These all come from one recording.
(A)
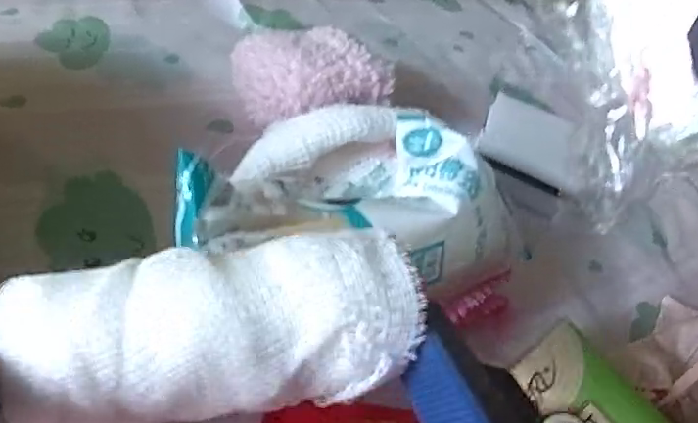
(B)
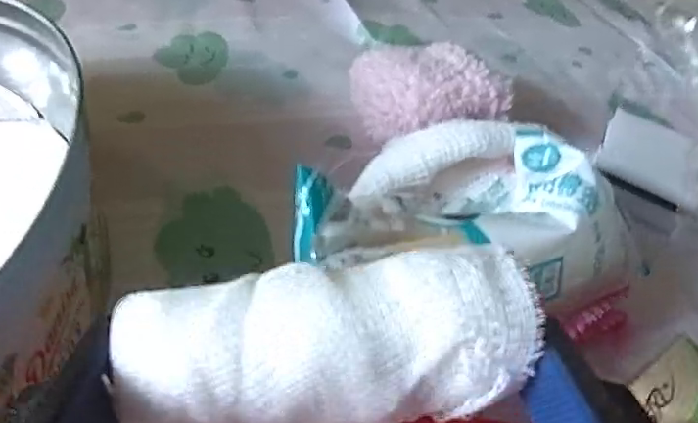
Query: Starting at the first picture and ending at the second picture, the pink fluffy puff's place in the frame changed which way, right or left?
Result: right
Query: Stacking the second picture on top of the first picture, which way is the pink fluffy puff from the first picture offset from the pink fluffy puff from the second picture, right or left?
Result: left
